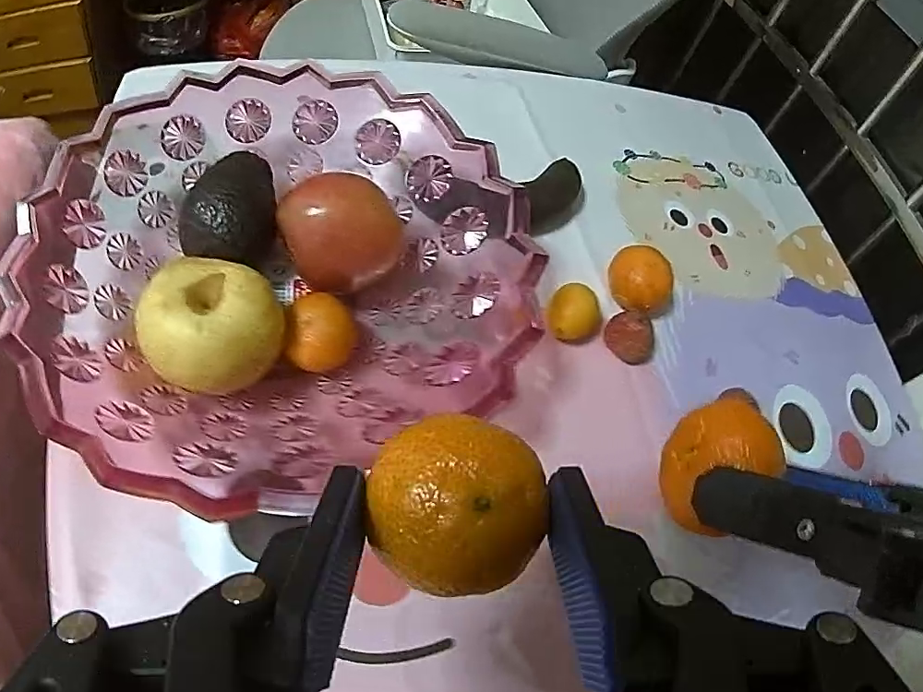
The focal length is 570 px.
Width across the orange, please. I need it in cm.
3.7 centimeters
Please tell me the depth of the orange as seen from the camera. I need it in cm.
10.6 centimeters
